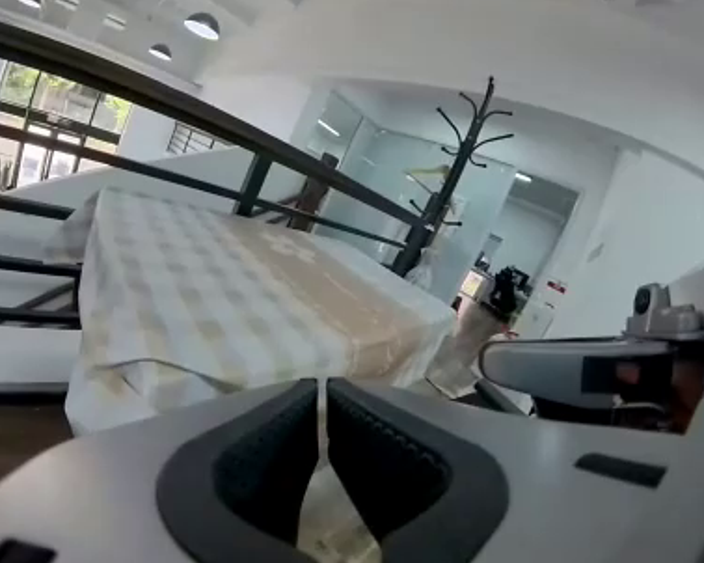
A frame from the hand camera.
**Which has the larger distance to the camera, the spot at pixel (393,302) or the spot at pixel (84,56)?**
the spot at pixel (393,302)

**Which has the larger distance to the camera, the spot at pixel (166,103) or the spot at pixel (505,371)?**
the spot at pixel (166,103)

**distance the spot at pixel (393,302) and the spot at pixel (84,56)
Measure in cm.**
86.7 centimetres

